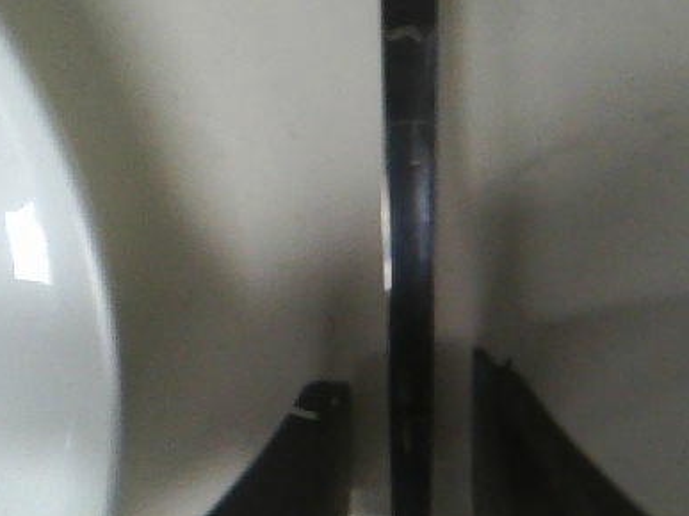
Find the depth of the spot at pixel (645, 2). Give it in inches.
roughly 4.3 in
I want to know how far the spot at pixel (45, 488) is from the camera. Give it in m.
roughly 0.125 m
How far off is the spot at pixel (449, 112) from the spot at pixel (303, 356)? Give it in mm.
roughly 40 mm
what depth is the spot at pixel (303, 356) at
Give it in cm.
roughly 12.6 cm
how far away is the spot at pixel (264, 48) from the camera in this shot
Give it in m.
roughly 0.115 m
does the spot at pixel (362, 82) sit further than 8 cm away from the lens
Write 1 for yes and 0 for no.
1
